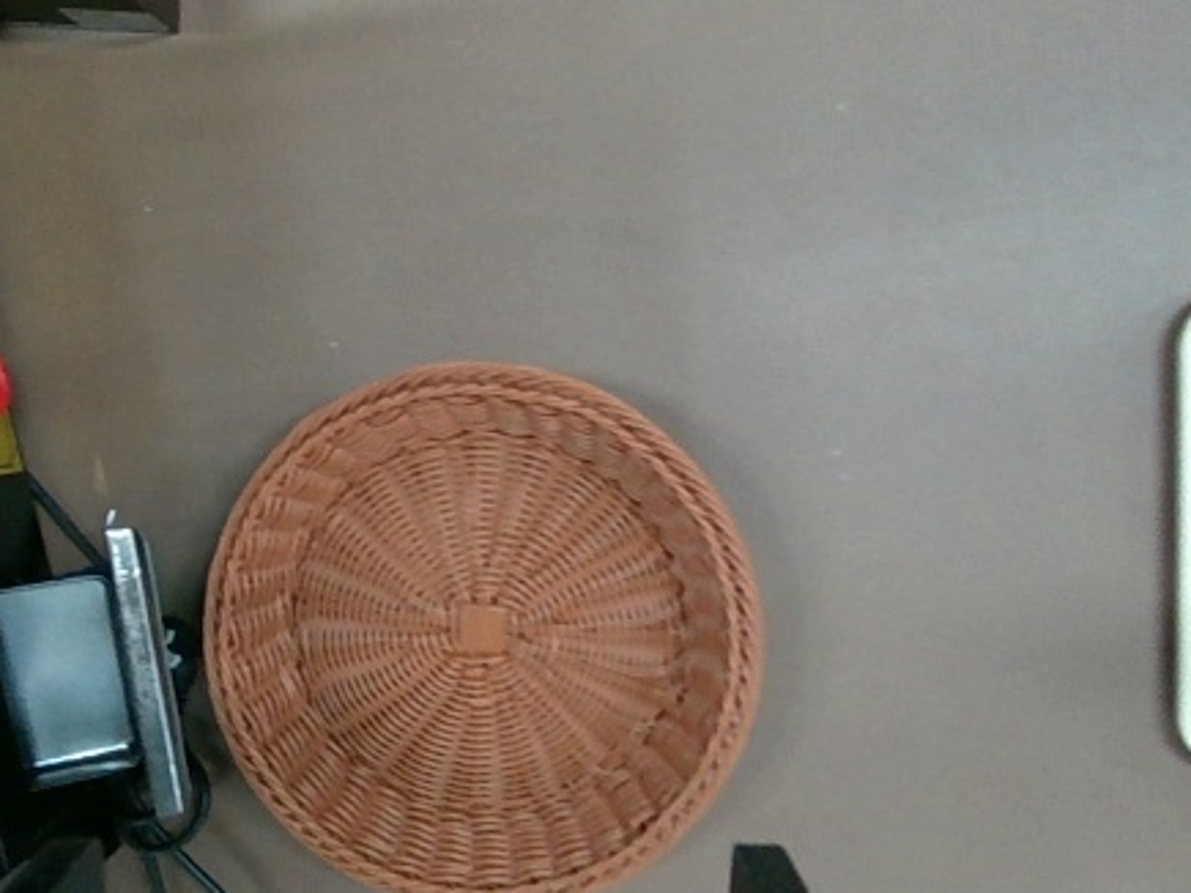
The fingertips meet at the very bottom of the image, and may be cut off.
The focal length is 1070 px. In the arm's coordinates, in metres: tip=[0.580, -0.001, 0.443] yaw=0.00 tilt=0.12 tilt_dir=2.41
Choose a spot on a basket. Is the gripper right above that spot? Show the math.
Basket: pixel (483, 593)
Spot straight below the gripper: (546, 545)
Error right in the image ≈ -0.035 m
Error up in the image ≈ -0.026 m
Image right, in the arm's axes = (cos(yaw), sin(yaw)) = (cos(0.00), sin(0.00)) = (1.000, 0.000)
Image up, in the arm's axes = (-sin(yaw), cos(yaw)) = (0.000, 1.000)
Move = error right × image right + error up × image up = -0.035 × (1.000, 0.000) + (-0.026) × (0.000, 1.000) = (-0.035, -0.026) m
New position = tip + move = (0.580, -0.001) + (-0.035, -0.026) = (0.545, -0.027) m
Length of the move = √((-0.035)² + (-0.026)²) = 0.044 m
Lined up (within 0.02 m)? 0.044 ≥ 0.02, so no
